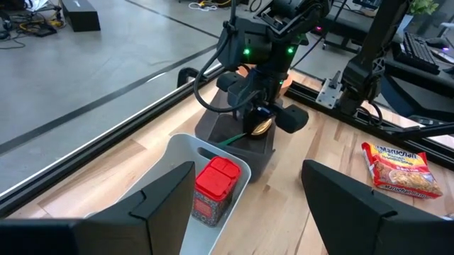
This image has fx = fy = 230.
required lateral move for the white bin at (188, 149)	left
the red-lidded spice tin at (216, 179) along-axis offset from the jaw tips	17 cm
TCP correction for the red-lidded spice tin at (216, 179)	3 cm left, 11 cm down
